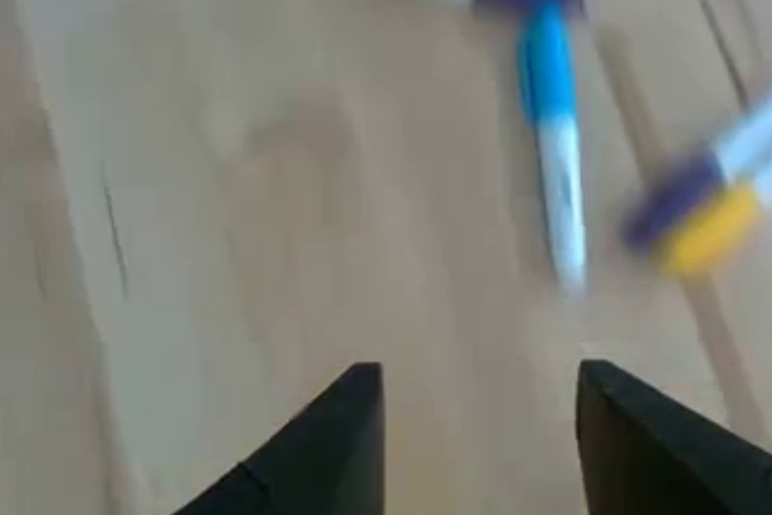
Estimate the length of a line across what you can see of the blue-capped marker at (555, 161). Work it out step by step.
Real span ≈ 9.3 cm
Endpoints: (539, 9), (570, 289)
Span in the image = √((570 − 539)² + (289 − 9)²) = 282 px
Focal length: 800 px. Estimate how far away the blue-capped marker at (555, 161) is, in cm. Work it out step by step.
Depth = focal length × real span ÷ span in the image = 800 × 9.3 ÷ 282 = 26.4 cm
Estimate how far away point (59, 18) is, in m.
0.249
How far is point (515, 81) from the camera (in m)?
0.263
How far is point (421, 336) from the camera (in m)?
0.243
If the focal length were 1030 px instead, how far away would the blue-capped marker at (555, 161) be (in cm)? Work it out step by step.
Depth = focal length × real span ÷ span in the image = 1030 × 9.3 ÷ 282 = 34.0 cm
